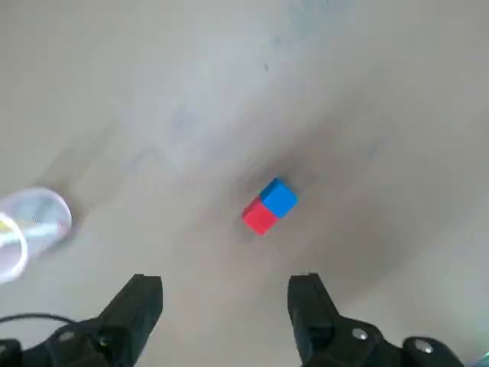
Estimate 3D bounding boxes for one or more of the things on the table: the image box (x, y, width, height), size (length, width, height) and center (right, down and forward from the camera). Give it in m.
1. blue cube: [260, 177, 38, 41]; [0.039, 0.038, 0.031]; [0.046, 0.017, 0.400] m
2. red cube: [241, 196, 37, 39]; [0.039, 0.034, 0.031]; [0.020, 0.043, 0.406] m

